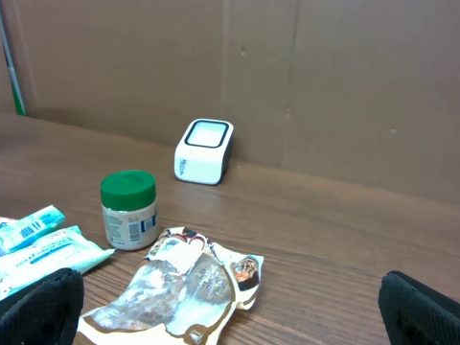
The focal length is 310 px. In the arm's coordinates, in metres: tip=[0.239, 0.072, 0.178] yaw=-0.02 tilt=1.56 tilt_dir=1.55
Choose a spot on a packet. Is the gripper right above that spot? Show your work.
Packet: pixel (61, 249)
Spot straight below the gripper: below the image
Error right in the image ≈ -0.183 m
Error up in the image ≈ 0.204 m
Image right, in the arm's axes = (cos(yaw), sin(yaw)) = (cos(-0.02), sin(-0.02)) = (1.000, -0.020)
Image up, in the arm's axes = (-sin(yaw), cos(yaw)) = (0.020, 1.000)
Move = error right · image right + error up · image up = -0.183 · (1.000, -0.020) + 0.204 · (0.020, 1.000) = (-0.179, 0.208) m
New position = tip + move = (0.239, 0.072) + (-0.179, 0.208) = (0.060, 0.280) m
Length of the move = √((-0.179)² + 0.208²) = 0.274 m
Lined up (within 0.02 m)? 0.274 ≥ 0.02, so no
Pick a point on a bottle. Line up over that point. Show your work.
Bottle: pixel (127, 186)
Spot straight below the gripper: below the image
Error right in the image ≈ -0.121 m
Error up in the image ≈ 0.259 m
Image right, in the arm's axes = (cos(yaw), sin(yaw)) = (cos(-0.02), sin(-0.02)) = (1.000, -0.020)
Image up, in the arm's axes = (-sin(yaw), cos(yaw)) = (0.020, 1.000)
Move = error right · image right + error up · image up = -0.121 · (1.000, -0.020) + 0.259 · (0.020, 1.000) = (-0.116, 0.261) m
New position = tip + move = (0.239, 0.072) + (-0.116, 0.261) = (0.123, 0.333) m
Length of the move = √((-0.116)² + 0.261²) = 0.286 m
Already lined up (within 0.02 m)? 0.286 ≥ 0.02, so no
